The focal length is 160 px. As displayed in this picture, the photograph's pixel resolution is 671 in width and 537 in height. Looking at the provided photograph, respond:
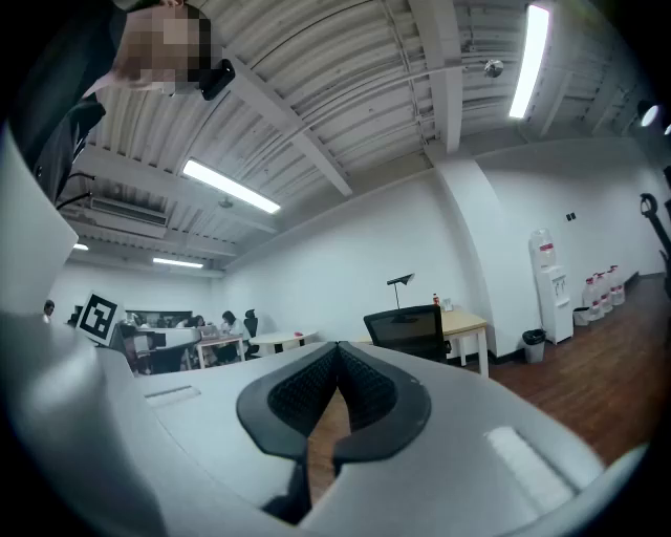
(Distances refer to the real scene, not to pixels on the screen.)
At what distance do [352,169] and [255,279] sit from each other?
320.2 cm

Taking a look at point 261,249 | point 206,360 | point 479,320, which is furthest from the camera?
point 261,249

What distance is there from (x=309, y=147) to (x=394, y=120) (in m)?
1.167

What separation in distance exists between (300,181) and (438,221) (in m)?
2.211

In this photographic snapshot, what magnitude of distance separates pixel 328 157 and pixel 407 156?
1.307 meters

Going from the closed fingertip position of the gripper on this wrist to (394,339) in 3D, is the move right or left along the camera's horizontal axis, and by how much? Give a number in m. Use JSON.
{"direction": "right", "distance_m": 0.392}

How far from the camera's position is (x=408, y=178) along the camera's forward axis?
2123 millimetres

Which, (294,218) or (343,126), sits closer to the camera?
(343,126)

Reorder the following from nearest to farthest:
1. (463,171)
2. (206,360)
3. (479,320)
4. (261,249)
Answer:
1. (479,320)
2. (463,171)
3. (206,360)
4. (261,249)

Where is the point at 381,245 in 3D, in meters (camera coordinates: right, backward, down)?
(0.627, -2.260, -0.257)

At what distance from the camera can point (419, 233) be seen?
2.019 m

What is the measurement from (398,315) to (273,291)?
291.0 cm

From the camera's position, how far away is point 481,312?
1507mm

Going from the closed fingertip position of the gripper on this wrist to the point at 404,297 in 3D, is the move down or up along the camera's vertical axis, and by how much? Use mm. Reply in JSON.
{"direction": "down", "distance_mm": 404}

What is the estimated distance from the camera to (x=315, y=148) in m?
1.546

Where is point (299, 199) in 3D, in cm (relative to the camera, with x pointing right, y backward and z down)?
(-74.8, -288.3, -122.8)

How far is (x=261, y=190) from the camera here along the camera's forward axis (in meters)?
2.401

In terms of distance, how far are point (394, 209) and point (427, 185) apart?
0.620 metres

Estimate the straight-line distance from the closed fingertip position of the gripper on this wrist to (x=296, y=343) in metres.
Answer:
3.121

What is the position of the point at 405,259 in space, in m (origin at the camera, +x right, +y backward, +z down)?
(0.921, -2.078, -0.054)

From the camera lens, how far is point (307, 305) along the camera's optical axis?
2.740 m

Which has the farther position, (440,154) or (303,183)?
(303,183)

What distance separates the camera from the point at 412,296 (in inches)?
77.73

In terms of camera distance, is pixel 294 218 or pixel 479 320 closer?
pixel 479 320

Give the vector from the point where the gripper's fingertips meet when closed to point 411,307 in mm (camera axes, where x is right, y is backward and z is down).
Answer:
(444, -771, 212)

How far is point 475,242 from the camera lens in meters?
1.458

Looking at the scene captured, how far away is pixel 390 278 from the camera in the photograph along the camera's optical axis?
7.031ft
